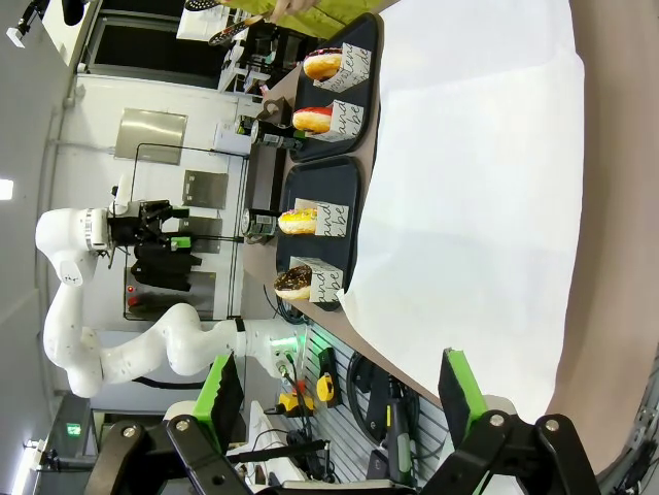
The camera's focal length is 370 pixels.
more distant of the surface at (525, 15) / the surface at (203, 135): The surface at (203, 135).
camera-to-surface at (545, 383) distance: 27 cm.
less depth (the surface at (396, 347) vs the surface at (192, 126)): The surface at (396, 347).
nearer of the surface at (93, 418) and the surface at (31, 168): The surface at (31, 168).
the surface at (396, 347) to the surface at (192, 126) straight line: 370 cm.
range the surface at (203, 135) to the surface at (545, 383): 384 cm.
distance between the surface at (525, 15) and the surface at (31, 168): 354 cm.
